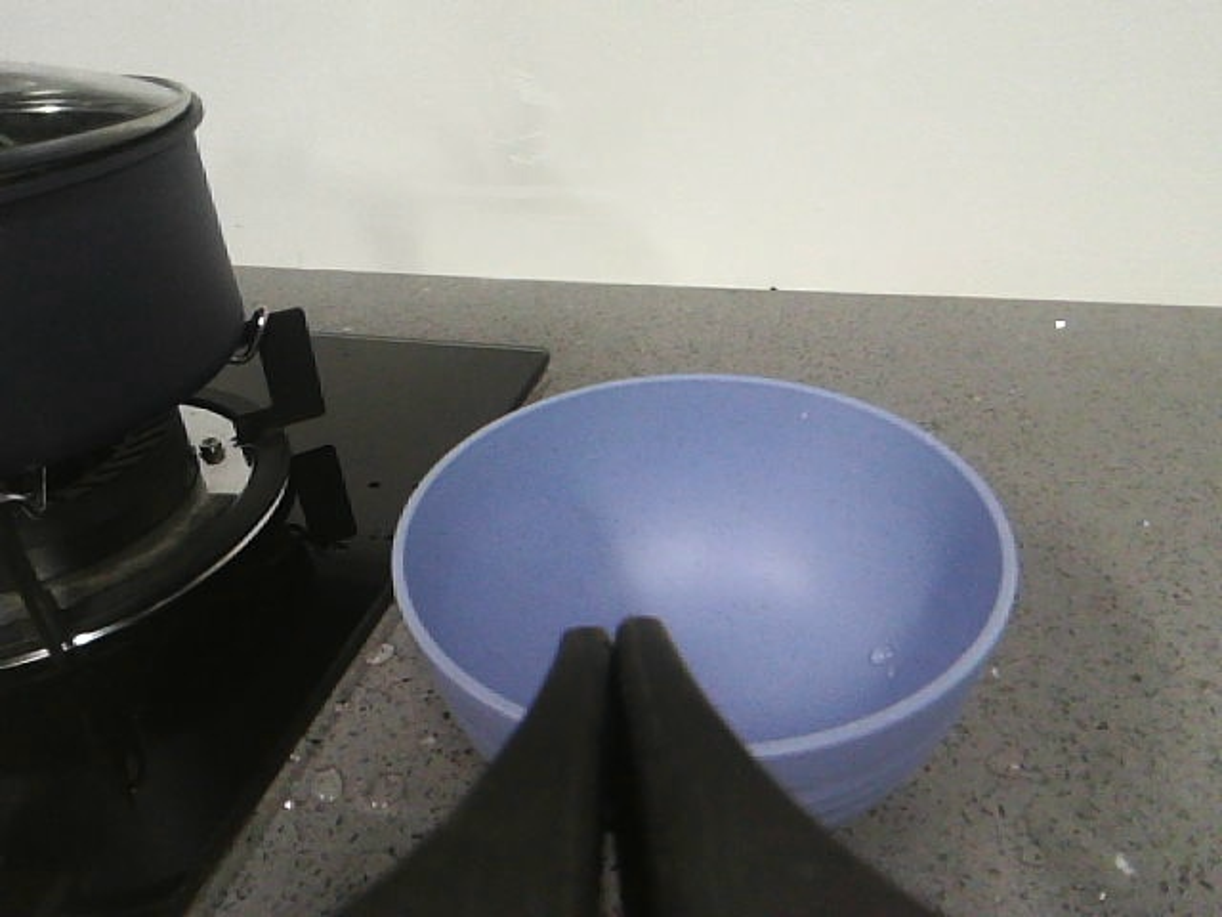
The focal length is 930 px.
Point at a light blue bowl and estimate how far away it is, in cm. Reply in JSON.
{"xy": [825, 562], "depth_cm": 28.4}
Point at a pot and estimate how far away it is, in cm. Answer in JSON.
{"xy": [121, 300], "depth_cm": 27.8}
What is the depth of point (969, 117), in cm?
48.3
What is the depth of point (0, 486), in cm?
27.0
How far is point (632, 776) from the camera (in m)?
0.085
